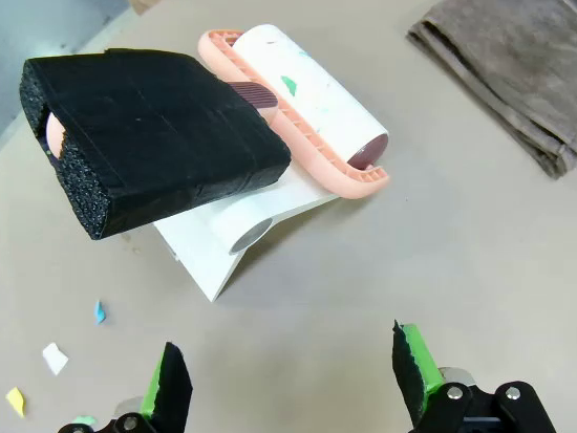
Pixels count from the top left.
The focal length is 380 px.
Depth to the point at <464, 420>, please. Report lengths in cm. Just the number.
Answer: 8.4
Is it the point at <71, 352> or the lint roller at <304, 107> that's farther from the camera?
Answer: point at <71, 352>
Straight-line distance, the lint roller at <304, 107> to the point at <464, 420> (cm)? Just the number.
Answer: 15.6
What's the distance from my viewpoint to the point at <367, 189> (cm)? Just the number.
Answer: 18.4
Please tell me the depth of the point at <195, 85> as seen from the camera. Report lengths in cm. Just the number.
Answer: 14.4
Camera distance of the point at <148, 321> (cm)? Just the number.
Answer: 24.4
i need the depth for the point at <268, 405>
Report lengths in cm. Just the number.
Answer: 22.5
